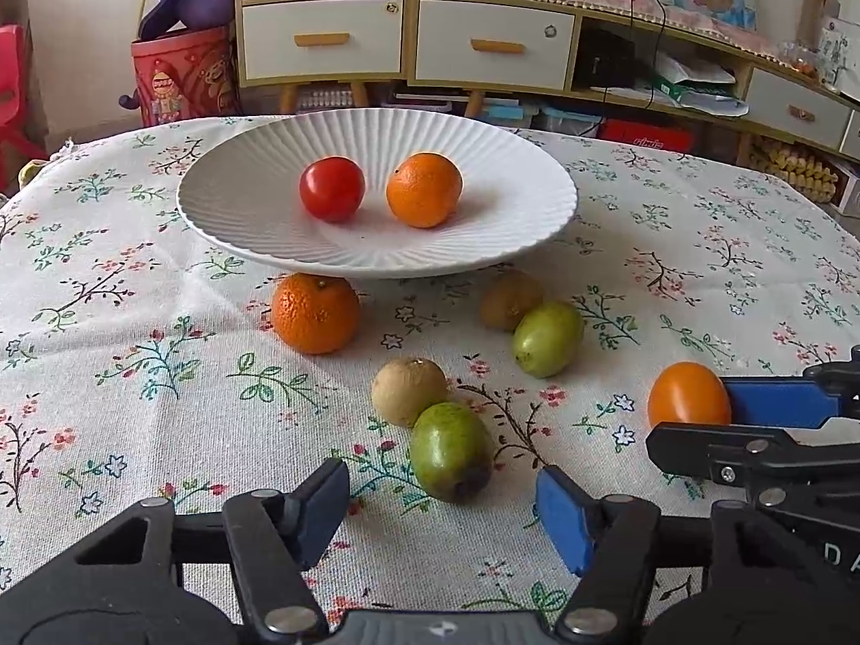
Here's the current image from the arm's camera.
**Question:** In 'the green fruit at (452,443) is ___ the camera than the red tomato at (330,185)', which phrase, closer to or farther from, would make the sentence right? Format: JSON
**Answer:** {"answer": "closer to"}

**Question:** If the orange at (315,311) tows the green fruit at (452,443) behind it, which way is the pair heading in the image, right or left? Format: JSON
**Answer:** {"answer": "left"}

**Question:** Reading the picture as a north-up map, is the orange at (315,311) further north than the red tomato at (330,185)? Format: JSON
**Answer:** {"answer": "no"}

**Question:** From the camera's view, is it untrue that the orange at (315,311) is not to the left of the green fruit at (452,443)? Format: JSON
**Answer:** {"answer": "yes"}

